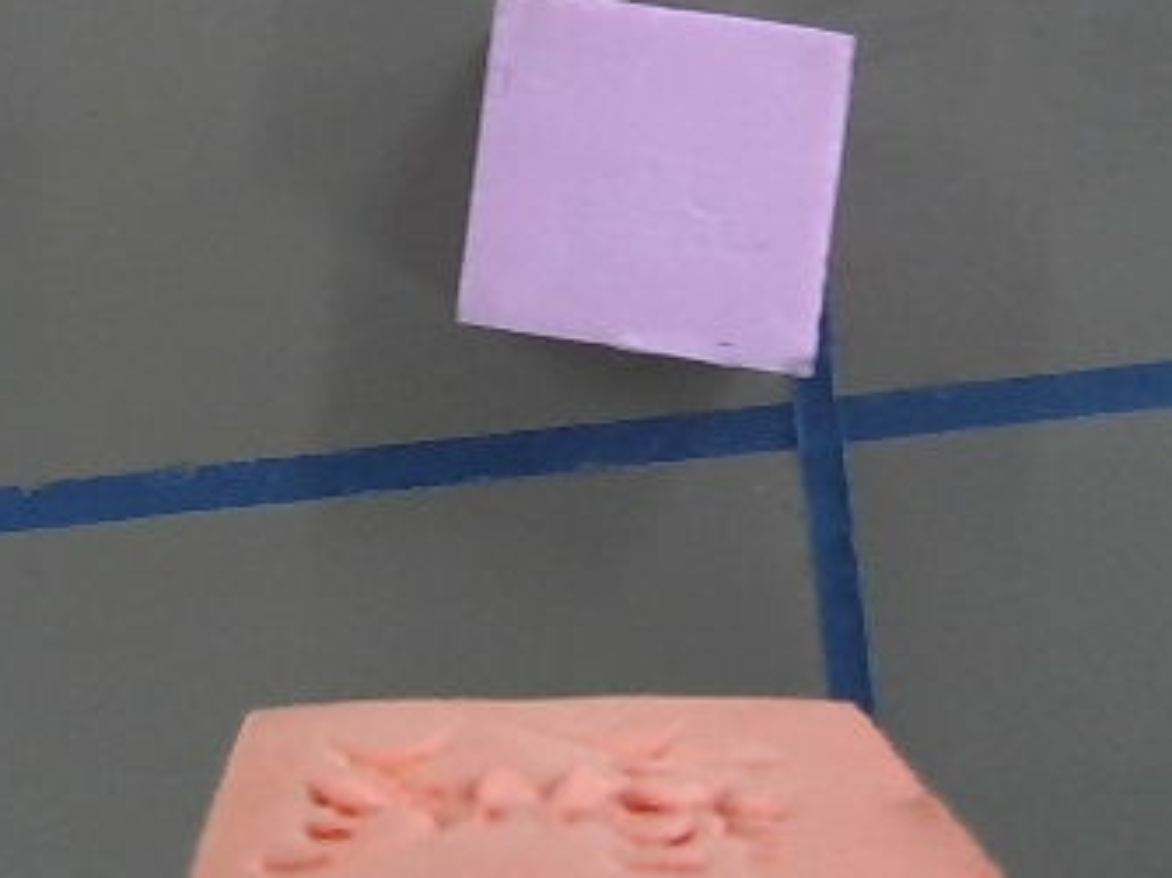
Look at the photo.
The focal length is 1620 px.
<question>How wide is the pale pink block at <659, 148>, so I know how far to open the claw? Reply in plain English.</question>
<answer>About 0.062 meters.</answer>
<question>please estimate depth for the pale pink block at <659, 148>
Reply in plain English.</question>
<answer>Estimated at 0.281 meters.</answer>
